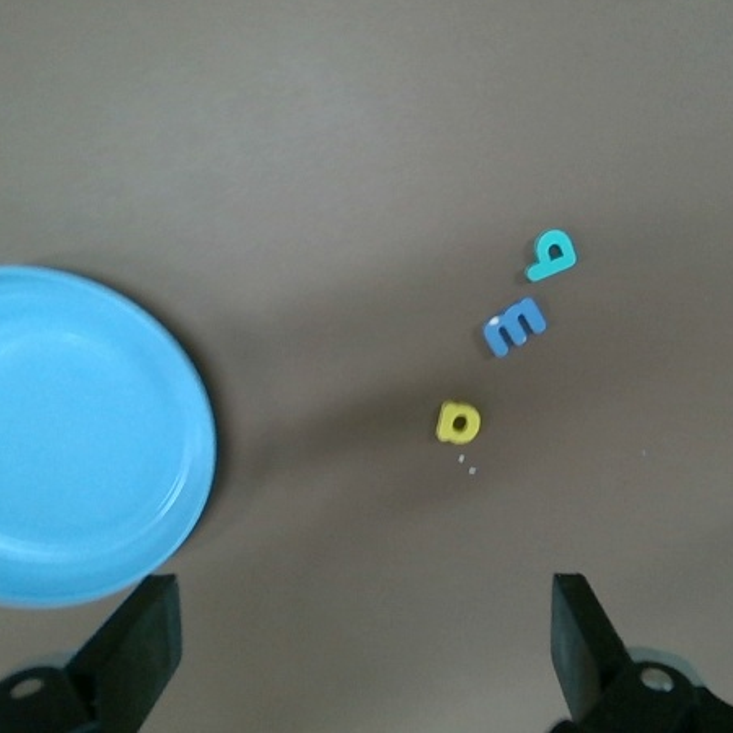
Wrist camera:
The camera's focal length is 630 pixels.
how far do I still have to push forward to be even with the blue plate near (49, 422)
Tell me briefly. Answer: Roughly 20.0 centimeters.
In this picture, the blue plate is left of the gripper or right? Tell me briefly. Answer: Left, judging by the image.
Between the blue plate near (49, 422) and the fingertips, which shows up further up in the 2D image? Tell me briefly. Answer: In the 2D image, the blue plate near (49, 422) appears further up.
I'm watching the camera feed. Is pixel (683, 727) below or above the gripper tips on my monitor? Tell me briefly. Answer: Pixel (683, 727) appears below the gripper tips in the picture.
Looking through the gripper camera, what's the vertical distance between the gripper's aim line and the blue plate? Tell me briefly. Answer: Just 0.2 centimeters up.
